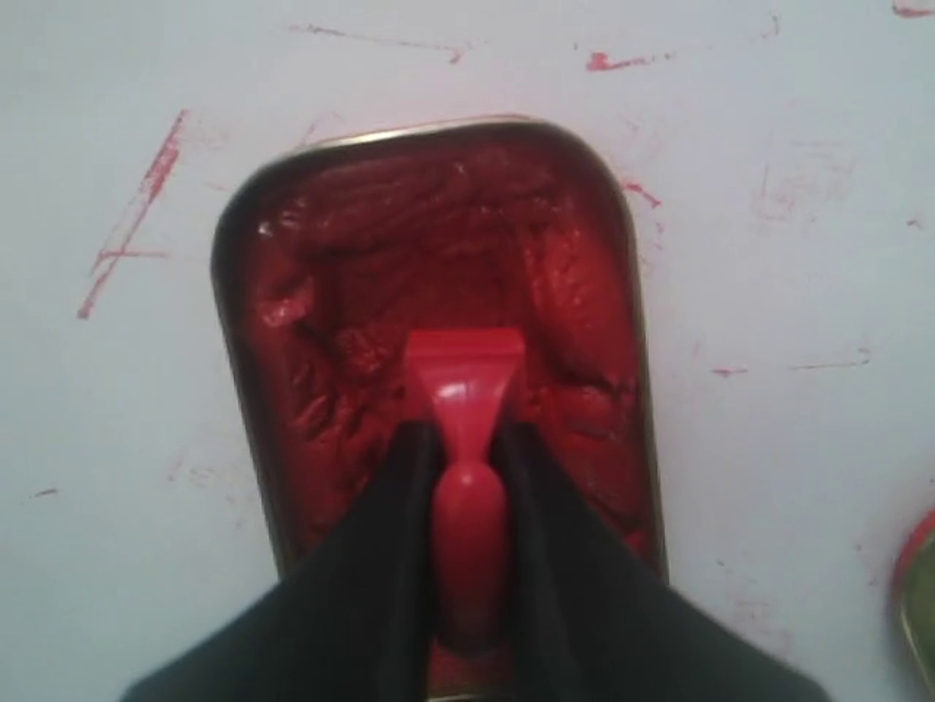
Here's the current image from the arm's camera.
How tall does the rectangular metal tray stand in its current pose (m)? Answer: ~0.018 m
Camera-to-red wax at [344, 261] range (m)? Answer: ~0.151 m
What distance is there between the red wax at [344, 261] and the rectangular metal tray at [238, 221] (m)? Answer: ~0.022 m
